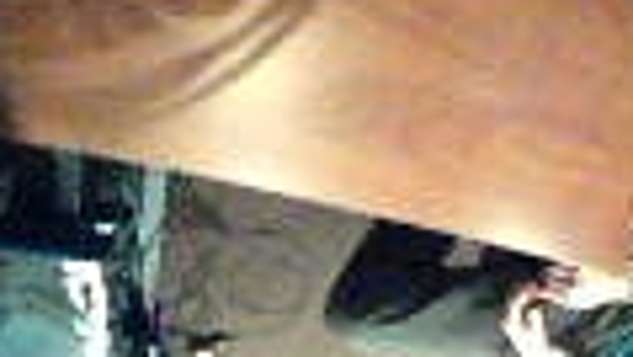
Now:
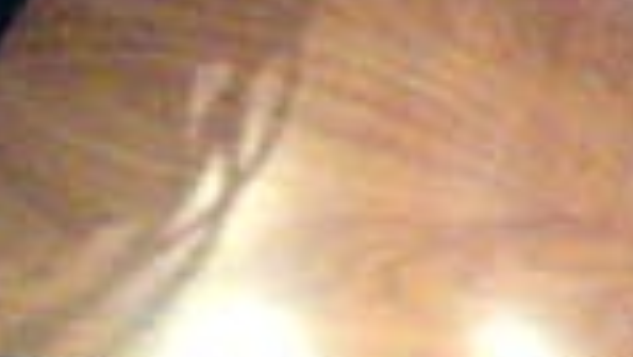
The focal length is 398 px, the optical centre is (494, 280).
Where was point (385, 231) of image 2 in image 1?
[410, 97]
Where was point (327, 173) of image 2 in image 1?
[361, 44]
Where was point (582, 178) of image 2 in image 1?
[573, 86]
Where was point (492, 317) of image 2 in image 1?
[482, 182]
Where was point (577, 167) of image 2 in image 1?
[570, 77]
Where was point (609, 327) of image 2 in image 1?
[582, 220]
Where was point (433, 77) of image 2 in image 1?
out of view
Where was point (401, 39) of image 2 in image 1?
out of view
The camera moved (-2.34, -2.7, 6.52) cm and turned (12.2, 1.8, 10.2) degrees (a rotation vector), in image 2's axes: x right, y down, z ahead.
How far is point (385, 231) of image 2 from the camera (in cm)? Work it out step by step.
Same point in image 1: (410, 97)
Lens distortion: too large to triangulate
Estimated depth ≈ 17.3 cm
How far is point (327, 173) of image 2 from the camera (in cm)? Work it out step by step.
Same point in image 1: (361, 44)
Lens distortion: too large to triangulate
Estimated depth ≈ 14.9 cm
